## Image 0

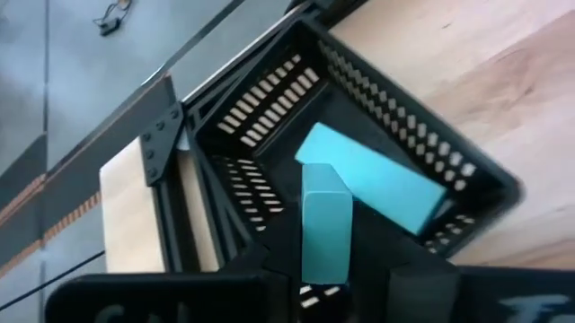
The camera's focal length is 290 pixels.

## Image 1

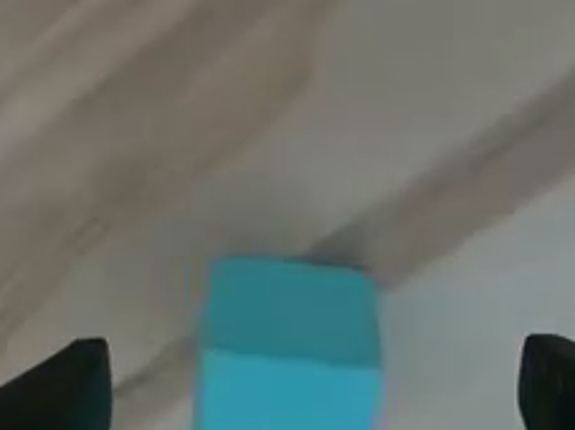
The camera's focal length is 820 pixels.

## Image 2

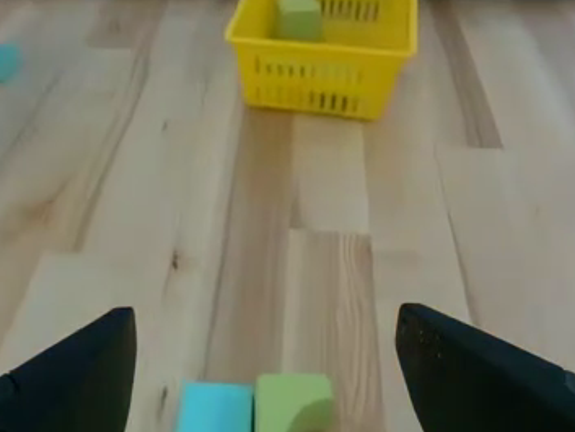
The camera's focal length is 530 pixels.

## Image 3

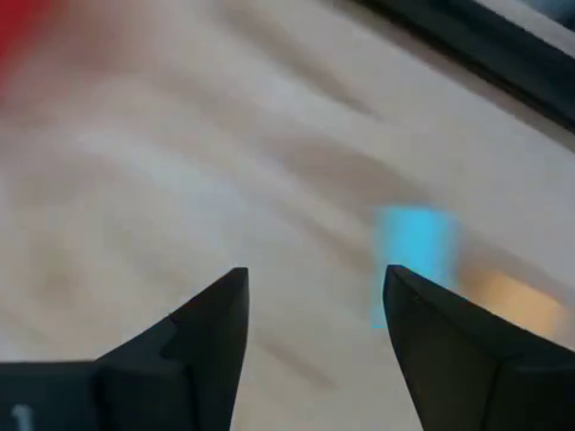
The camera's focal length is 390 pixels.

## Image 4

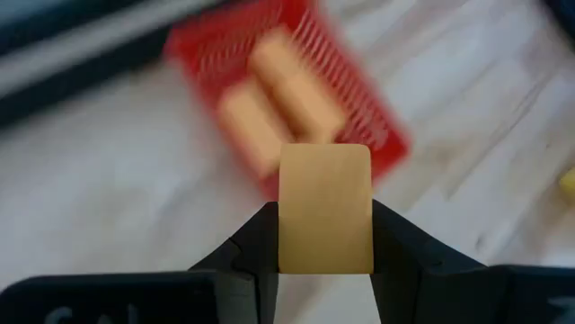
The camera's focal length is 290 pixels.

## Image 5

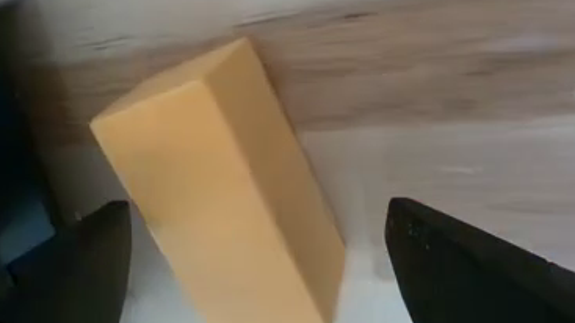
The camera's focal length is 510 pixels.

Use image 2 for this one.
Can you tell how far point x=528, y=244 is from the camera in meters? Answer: 0.296 meters
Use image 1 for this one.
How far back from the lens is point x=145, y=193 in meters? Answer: 0.150 meters
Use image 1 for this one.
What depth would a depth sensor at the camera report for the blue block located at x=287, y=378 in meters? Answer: 0.134 meters
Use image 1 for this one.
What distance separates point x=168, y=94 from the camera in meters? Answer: 0.142 meters
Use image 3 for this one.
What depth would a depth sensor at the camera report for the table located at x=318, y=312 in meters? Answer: 0.204 meters
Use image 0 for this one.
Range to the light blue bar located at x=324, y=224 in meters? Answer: 0.085 meters
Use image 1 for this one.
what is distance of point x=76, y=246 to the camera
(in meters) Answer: 0.155 meters
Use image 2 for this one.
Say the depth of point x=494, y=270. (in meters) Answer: 0.283 meters
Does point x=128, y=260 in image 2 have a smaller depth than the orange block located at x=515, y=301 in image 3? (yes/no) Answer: no
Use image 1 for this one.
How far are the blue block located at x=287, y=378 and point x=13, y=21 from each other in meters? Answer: 0.075 meters
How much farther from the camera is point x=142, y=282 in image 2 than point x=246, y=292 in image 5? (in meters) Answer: 0.154 meters
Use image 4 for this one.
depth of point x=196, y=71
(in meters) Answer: 0.214 meters
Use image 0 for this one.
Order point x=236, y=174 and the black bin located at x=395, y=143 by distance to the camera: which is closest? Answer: the black bin located at x=395, y=143
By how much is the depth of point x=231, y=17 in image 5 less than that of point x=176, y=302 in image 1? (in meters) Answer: 0.048 meters
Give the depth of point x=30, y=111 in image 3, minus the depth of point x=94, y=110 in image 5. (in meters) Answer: 0.083 meters
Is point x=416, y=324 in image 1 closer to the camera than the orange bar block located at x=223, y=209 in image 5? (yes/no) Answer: no
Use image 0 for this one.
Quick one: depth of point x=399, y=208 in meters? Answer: 0.149 meters
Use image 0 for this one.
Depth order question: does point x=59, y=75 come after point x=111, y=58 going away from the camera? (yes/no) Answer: yes
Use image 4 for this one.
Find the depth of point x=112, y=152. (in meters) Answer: 0.209 meters
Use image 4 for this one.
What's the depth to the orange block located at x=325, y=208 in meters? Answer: 0.092 meters
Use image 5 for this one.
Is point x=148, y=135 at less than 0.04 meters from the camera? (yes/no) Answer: no
